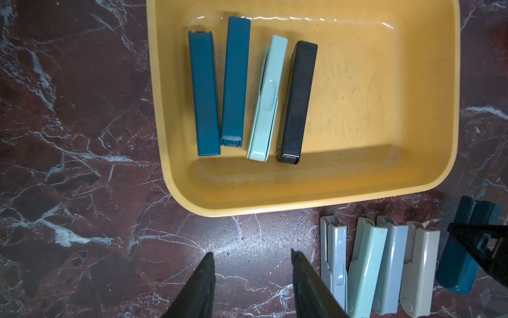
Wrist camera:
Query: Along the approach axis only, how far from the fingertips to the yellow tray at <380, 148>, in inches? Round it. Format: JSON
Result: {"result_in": 8}
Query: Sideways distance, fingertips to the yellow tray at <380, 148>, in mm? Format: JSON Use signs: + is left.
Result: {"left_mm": -204}
